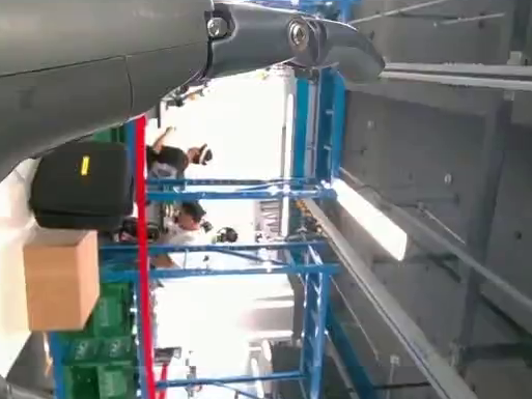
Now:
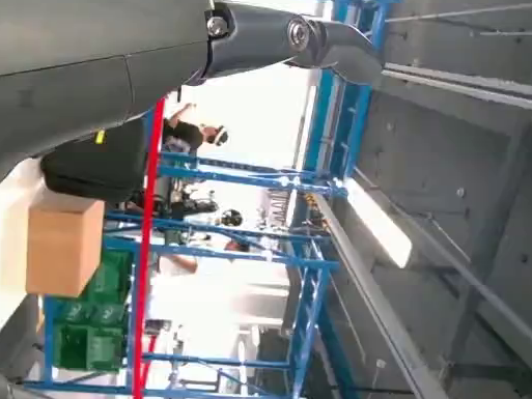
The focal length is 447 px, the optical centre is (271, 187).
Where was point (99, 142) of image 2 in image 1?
[83, 173]
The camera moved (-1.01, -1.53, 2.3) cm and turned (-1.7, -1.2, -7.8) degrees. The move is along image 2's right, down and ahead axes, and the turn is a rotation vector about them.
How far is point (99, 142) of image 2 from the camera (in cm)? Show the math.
Same point in image 1: (83, 173)
Lens distortion: small
Without the rotation = (83, 173) rotated by (1.7, 1.2, 7.8) degrees = (98, 135)
Shift in y = 135 − 142 = -7 px, too small to triangulate
Estimated depth ≈ 104.1 cm
